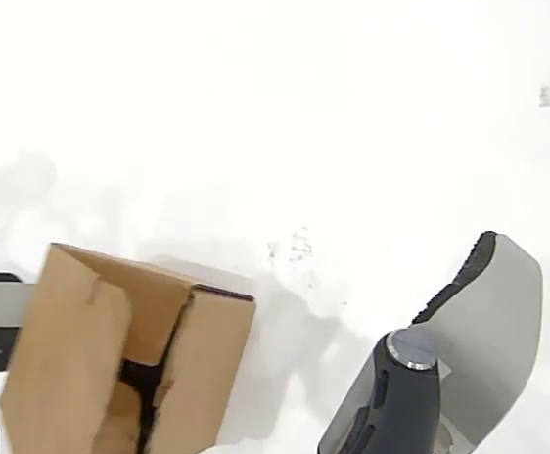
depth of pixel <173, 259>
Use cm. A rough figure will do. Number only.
28
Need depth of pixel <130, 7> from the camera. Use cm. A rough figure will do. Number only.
32
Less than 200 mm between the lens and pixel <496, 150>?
Nope
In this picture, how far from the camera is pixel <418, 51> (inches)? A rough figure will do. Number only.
10
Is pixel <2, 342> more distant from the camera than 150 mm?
Yep
